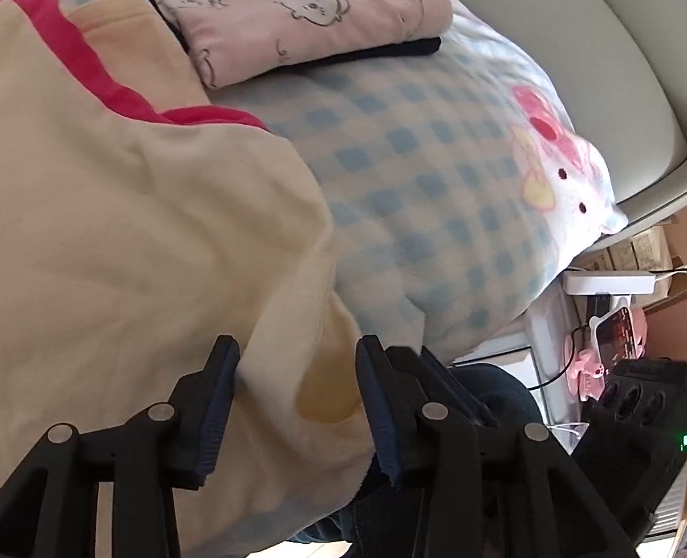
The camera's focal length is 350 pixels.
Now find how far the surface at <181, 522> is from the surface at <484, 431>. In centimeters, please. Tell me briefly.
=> approx 11.4 cm
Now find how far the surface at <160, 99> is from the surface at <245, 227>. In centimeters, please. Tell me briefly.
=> approx 7.7 cm
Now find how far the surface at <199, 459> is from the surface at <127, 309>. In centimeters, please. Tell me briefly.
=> approx 6.5 cm
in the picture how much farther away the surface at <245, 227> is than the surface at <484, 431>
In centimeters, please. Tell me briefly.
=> Close to 4.7 cm.
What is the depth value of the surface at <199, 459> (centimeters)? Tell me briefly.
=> The depth is 6.6 cm.
